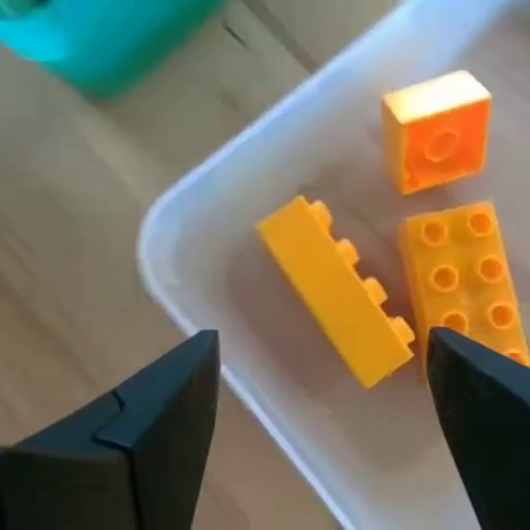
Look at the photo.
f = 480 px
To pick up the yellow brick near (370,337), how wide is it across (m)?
about 0.019 m
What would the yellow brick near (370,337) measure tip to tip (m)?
about 0.065 m
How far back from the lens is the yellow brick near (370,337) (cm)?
about 15.6 cm
